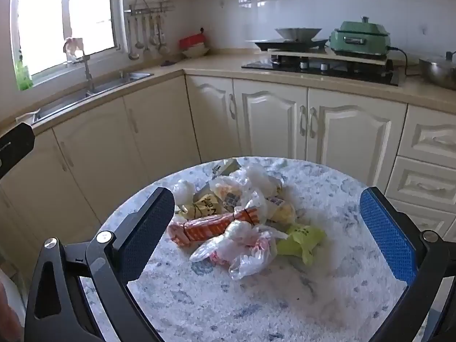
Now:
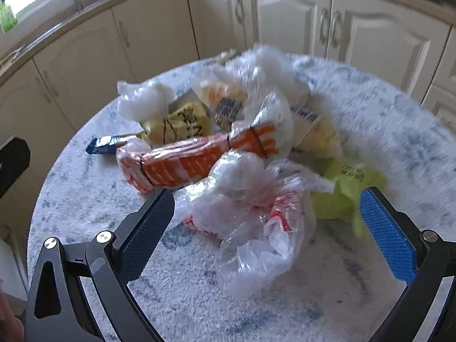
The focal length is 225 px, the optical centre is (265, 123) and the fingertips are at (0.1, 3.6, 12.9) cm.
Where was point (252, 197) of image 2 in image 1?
[246, 241]
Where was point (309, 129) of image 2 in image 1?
[276, 209]
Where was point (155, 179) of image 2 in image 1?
[192, 237]
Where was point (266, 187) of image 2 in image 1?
[252, 236]
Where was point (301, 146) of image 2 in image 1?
[272, 218]
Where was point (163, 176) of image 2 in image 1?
[197, 235]
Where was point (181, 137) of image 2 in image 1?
[205, 215]
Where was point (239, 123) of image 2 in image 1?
[238, 207]
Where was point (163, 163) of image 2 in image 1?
[198, 228]
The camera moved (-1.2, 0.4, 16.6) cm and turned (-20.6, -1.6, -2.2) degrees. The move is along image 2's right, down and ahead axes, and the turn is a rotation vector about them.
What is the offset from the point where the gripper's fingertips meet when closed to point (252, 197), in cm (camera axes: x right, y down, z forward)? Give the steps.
Match in image 1: (246, 241)
Lens distortion: too large to triangulate
Depth ~ 13.4 cm
Right of the camera ~ -0.8 cm
Down from the camera ~ 4.6 cm
Offset = (right, down, depth) - fingertips = (-0.8, 4.6, 13.4) - (0.1, 3.6, 12.9) = (-0.9, 1.0, 0.5) cm
Between the fingers? maybe
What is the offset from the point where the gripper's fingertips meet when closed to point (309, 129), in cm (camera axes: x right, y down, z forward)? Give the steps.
Match in image 1: (276, 209)
Lens distortion: small
Corrected for the turn = (276, 209) rotated by (20.6, 1.6, 2.2) degrees = (280, 125)
Disparity in x = 280 - 309 = -29 px
Pixels from centre = 280 - 265 = 15 px
Depth = (focal length * move right - pixels from centre * move ahead) / disparity = (225 * (-1.2) - 15 * 16.6) / (-29) = (-270 - 249) / (-29) = -519 / (-29) = 17.9 cm
Right of the camera = (x - centre x) * depth / focal length = (309 - 265) * 17.9 / 225 = 3.5 cm
Down from the camera = (y - centre y) * depth / focal length = (129 - 123) * 17.9 / 225 = 0.5 cm
Offset = (right, down, depth) - fingertips = (3.5, 0.5, 17.9) - (0.1, 3.6, 12.9) = (3.4, -3.1, 5.0) cm
Between the fingers? no
